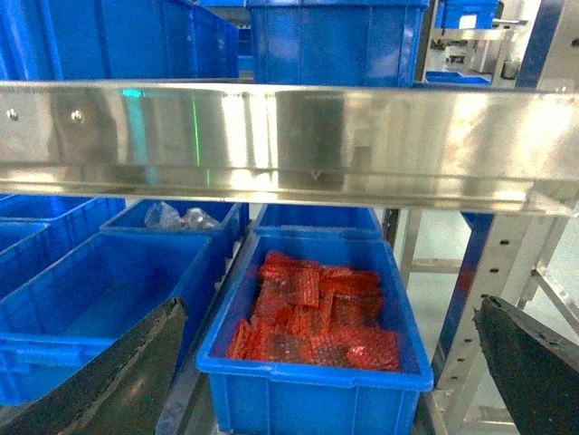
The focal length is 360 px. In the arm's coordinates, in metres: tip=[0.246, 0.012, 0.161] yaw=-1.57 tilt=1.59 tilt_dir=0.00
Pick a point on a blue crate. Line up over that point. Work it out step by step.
Blue crate: at (52, 40)
Where the gripper would land: below the image
Error right in the image ≈ -0.265 m
Error up in the image ≈ 0.337 m
Image right, in the arm's axes = (cos(yaw), sin(yaw)) = (cos(-1.57), sin(-1.57)) = (0.001, -1.000)
Image up, in the arm's axes = (-sin(yaw), cos(yaw)) = (1.000, 0.001)
Move = error right × image right + error up × image up = -0.265 × (0.001, -1.000) + 0.337 × (1.000, 0.001) = (0.337, 0.265) m
New position = tip + move = (0.246, 0.012) + (0.337, 0.265) = (0.583, 0.277) m
Length of the move = √(0.337² + 0.265²) = 0.429 m
Lined up before the move (within 0.02 m)? 0.429 ≥ 0.02, so no
